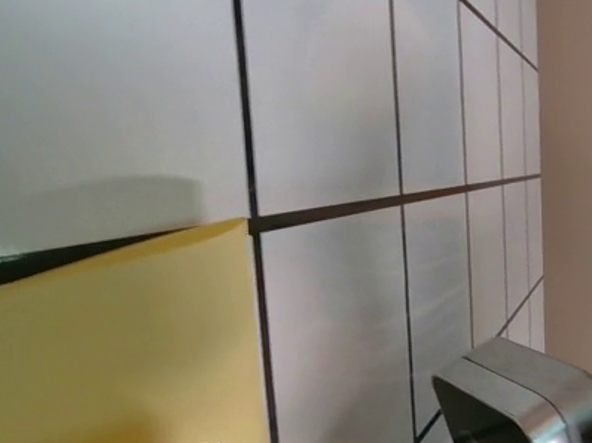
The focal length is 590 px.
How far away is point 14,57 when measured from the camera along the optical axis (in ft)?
0.294

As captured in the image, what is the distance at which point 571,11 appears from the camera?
60.3 cm

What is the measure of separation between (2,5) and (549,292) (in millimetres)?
643

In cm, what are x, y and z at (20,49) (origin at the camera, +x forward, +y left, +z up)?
(9.1, 4.0, 2.5)

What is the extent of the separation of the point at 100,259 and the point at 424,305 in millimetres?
174

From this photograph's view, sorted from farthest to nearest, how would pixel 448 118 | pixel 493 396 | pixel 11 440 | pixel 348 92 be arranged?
1. pixel 448 118
2. pixel 348 92
3. pixel 493 396
4. pixel 11 440

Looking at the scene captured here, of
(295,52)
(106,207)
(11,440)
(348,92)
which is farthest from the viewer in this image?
(348,92)

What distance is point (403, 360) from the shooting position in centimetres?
22.5

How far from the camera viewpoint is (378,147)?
0.682 feet

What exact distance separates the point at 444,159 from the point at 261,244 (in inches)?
6.30

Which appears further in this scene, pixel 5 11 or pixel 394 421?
pixel 394 421

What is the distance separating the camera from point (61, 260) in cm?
9.5

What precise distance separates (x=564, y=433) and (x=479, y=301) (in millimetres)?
218

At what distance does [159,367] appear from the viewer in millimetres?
109

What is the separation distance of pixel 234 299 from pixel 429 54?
0.174 m

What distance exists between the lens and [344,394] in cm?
17.8

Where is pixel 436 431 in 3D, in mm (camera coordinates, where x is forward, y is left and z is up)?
(259, -64, -96)

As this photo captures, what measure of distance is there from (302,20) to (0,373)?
119 mm

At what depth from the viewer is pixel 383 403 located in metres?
0.206

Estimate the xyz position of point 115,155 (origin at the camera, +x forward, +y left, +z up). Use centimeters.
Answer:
(10.5, 3.1, 1.1)

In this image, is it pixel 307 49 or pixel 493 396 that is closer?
pixel 493 396

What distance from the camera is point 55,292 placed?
0.091 meters
